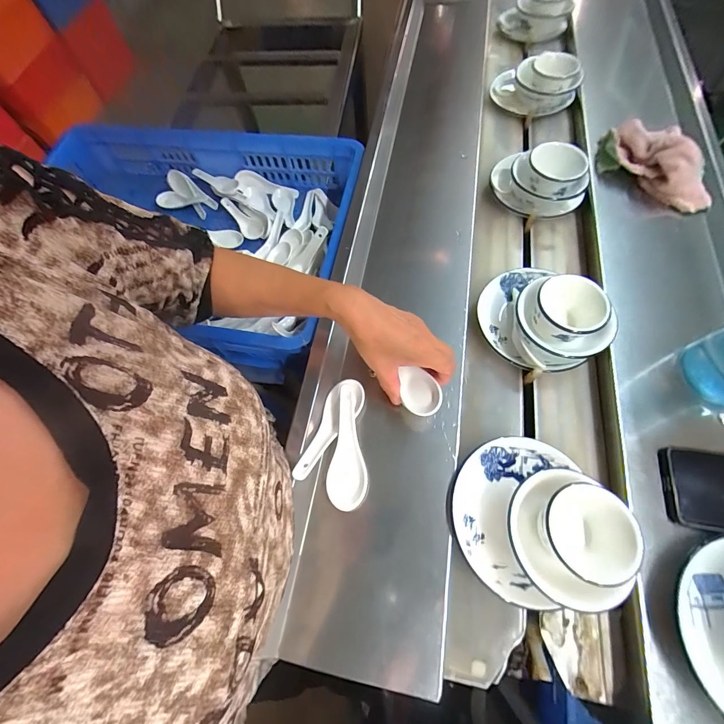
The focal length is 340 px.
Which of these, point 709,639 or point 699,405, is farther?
point 699,405

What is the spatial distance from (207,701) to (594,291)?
1.613 feet

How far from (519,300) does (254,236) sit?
1.577 feet

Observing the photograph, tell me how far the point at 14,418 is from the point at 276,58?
1362 mm

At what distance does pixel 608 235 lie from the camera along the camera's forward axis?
50.1 cm

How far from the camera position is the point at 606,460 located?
1.332ft

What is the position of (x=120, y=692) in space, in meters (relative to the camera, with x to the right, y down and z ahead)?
(-0.098, 0.135, 0.140)

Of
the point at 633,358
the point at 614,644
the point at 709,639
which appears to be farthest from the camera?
the point at 633,358

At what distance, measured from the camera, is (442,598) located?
0.322m

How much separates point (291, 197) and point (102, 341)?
23.78 inches

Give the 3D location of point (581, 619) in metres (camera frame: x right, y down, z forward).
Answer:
(0.216, 0.253, 0.338)

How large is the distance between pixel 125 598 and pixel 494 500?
333 mm

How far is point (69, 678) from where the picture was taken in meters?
0.126

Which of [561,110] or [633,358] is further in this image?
[561,110]

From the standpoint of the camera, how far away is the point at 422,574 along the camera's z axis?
0.330 metres

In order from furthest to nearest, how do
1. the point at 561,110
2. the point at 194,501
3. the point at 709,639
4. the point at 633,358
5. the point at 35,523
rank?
1. the point at 561,110
2. the point at 633,358
3. the point at 709,639
4. the point at 194,501
5. the point at 35,523

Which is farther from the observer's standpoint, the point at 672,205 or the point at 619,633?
the point at 672,205

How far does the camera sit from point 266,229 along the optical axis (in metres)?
0.636

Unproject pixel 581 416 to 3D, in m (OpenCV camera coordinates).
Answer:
(0.269, 0.066, 0.421)

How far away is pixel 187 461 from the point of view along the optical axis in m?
0.193

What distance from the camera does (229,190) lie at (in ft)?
2.245

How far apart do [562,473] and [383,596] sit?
209 mm

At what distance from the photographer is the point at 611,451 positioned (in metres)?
0.403
